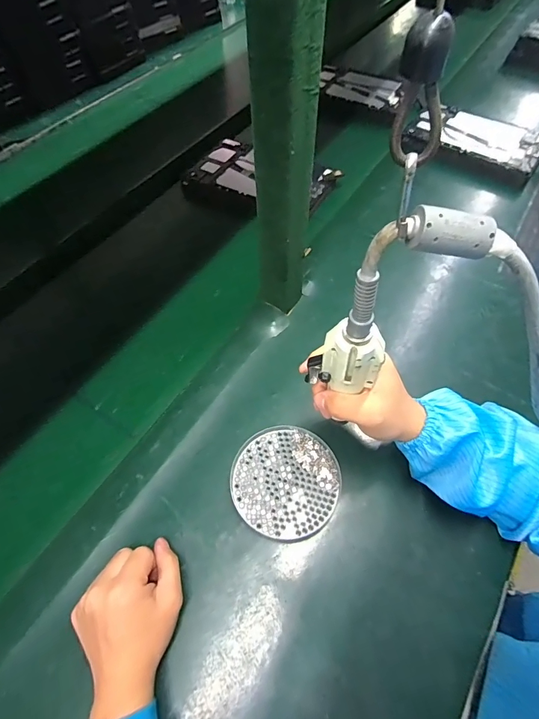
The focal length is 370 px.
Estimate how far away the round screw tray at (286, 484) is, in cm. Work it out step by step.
Endpoints: (285, 426), (285, 542)
Physical span ≈ 12.4 cm
Span in pixels = 542 - 426 = 116 px
Depth = focal length * physical span / span in pixels = 370 * 12.4 / 116 = 39.6 cm
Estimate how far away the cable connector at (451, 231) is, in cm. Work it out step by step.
Endpoints: (409, 217), (495, 233)
Physical span ≈ 3.9 cm
Span in pixels = sqrt((495 - 409)^2 + (233 - 217)^2) = 87 px
Depth = focal length * physical span / span in pixels = 370 * 3.9 / 87 = 16.6 cm
